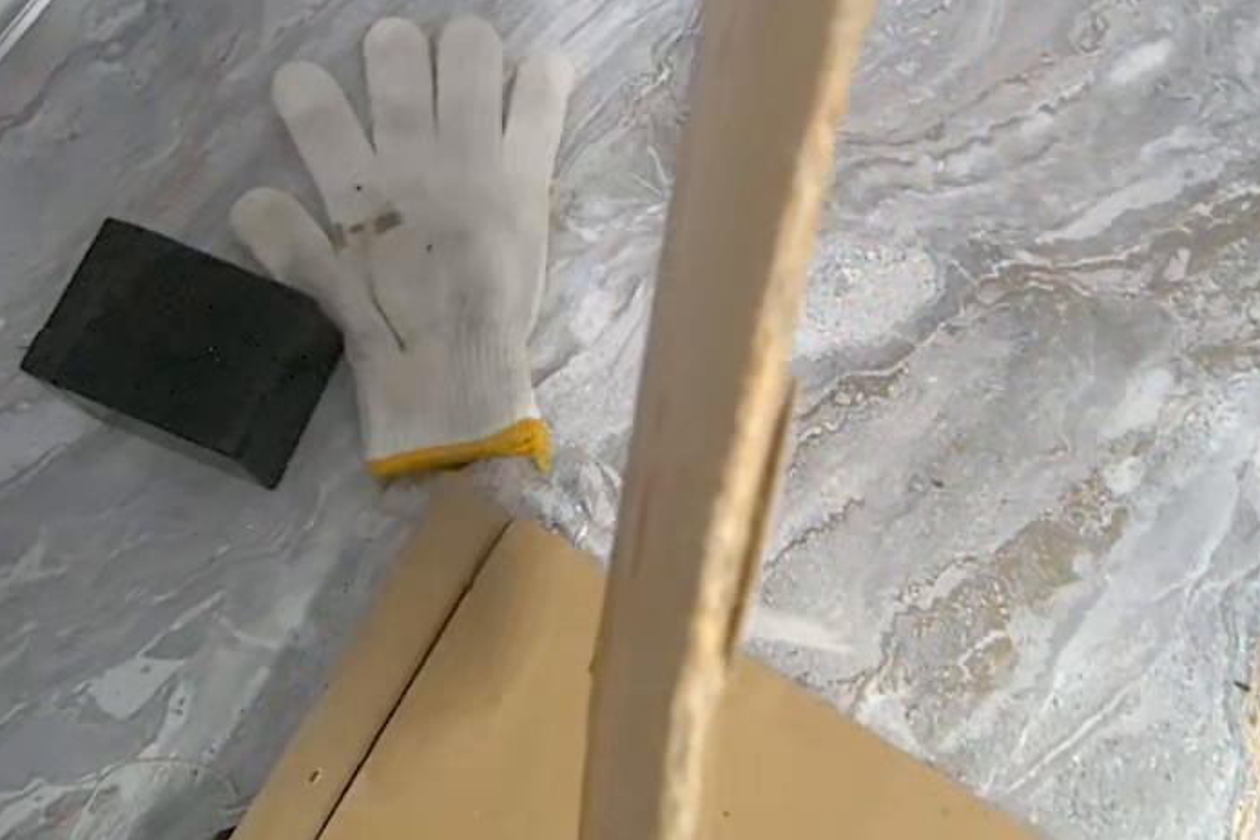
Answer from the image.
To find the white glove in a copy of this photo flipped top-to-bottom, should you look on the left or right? left
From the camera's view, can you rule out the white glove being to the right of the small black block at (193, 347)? no
